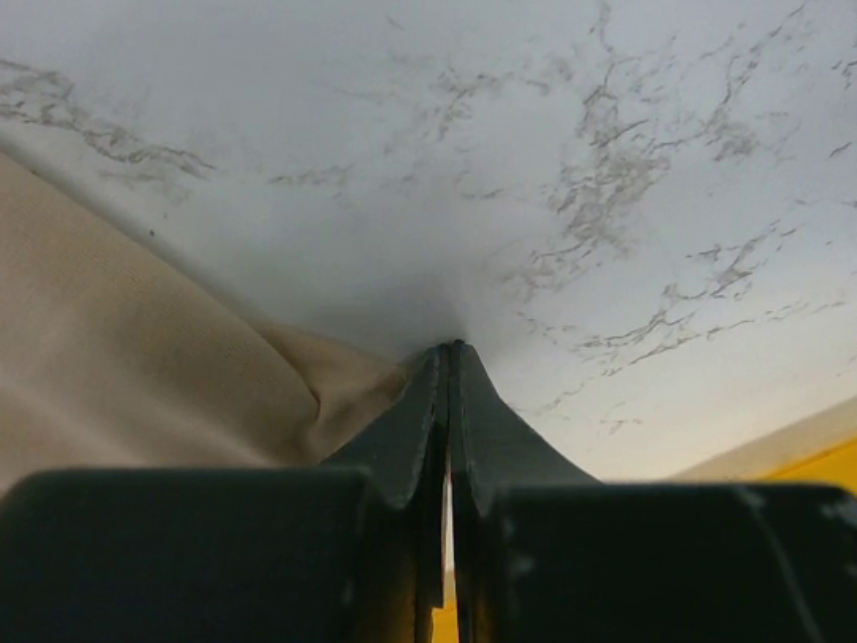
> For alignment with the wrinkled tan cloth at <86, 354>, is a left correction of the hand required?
Yes
